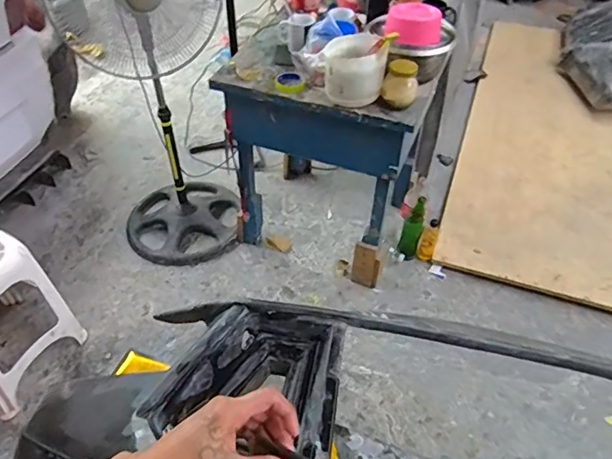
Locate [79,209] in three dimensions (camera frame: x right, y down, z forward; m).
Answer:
(-1.022, -0.092, 2.240)

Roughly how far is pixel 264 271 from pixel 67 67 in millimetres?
1202

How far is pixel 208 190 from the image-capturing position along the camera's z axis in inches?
87.62

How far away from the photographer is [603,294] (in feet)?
6.217

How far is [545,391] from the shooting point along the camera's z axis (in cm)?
166.3

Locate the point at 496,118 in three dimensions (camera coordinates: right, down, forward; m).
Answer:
(0.976, -0.573, 2.682)

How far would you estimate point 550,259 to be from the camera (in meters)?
1.929

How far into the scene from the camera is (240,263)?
6.512ft

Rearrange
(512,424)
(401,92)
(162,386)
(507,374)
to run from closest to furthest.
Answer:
1. (162,386)
2. (401,92)
3. (512,424)
4. (507,374)

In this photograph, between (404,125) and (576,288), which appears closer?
(404,125)

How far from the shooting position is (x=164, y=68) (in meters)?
1.615

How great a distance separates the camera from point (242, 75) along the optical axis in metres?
1.544

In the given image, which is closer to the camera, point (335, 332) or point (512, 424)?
point (335, 332)

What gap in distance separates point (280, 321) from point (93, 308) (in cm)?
133.3

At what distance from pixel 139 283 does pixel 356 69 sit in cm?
116.2

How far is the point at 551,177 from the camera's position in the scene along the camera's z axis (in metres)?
2.395

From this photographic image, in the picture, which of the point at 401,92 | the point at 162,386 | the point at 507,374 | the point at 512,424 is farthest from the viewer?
the point at 507,374

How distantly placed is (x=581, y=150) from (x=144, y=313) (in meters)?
2.193

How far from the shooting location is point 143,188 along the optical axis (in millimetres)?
2349

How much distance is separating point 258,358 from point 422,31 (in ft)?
3.629

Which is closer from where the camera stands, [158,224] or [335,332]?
[335,332]

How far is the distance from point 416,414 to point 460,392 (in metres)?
0.176

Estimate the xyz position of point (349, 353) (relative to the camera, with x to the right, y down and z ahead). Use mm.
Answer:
(140, 404, 1669)
